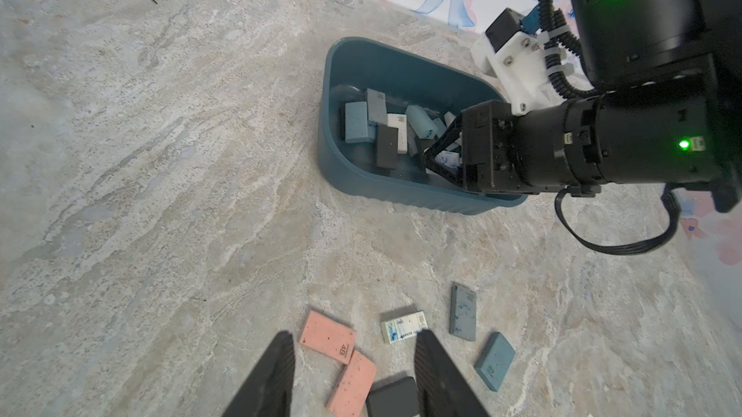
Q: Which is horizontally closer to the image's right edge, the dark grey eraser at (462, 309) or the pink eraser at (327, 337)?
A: the dark grey eraser
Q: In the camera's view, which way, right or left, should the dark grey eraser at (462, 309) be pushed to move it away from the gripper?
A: right
